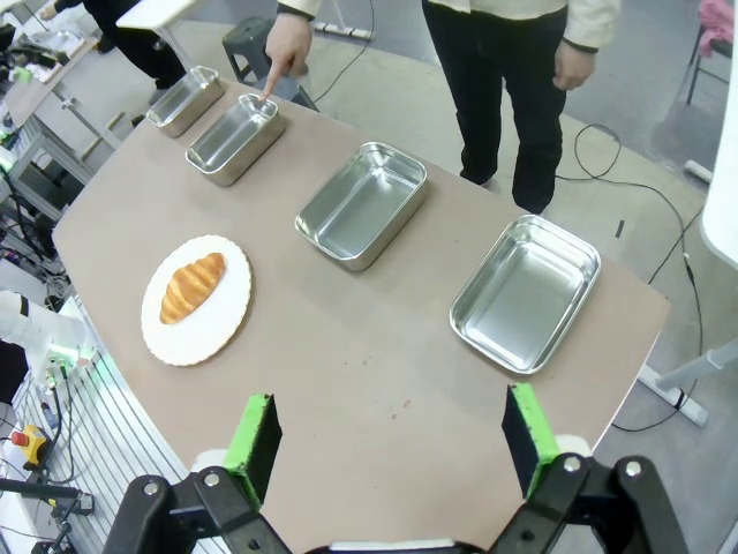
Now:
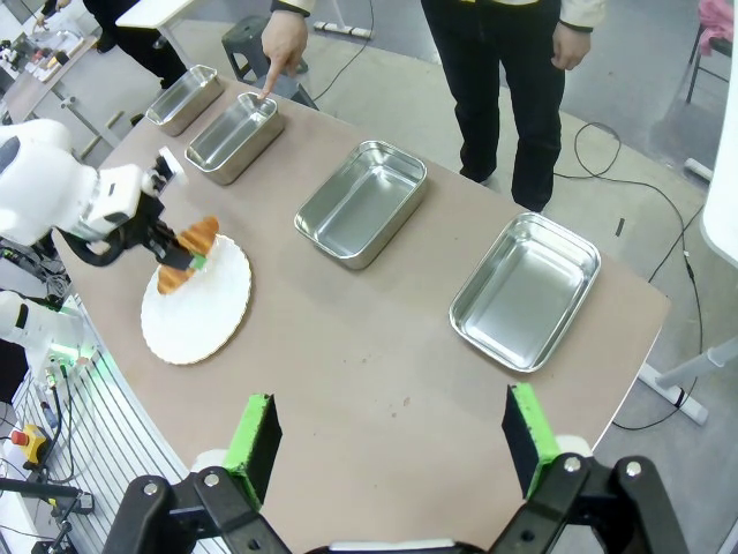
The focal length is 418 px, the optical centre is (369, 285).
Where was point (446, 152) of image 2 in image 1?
[447, 154]
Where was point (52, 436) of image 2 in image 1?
[52, 437]
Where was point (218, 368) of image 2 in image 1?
[218, 369]
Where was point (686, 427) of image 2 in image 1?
[686, 429]
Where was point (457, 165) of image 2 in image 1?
[457, 167]
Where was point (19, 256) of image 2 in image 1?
[19, 257]
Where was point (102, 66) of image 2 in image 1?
[102, 67]
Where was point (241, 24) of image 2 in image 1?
[242, 26]
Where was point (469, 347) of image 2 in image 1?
[469, 349]
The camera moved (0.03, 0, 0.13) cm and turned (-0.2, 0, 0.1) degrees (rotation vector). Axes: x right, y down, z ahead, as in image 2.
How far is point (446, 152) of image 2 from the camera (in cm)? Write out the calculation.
In image 1: (447, 154)
Lens distortion: small
Without the rotation = (447, 154) rotated by (0.2, 0, -0.1) degrees = (447, 152)
Parallax in x = 447 - 446 = 1 px, too small to triangulate
Depth: about 176.4 cm
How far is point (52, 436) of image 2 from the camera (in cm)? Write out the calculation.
In image 1: (52, 437)
Lens distortion: too large to triangulate
Depth: about 78.2 cm
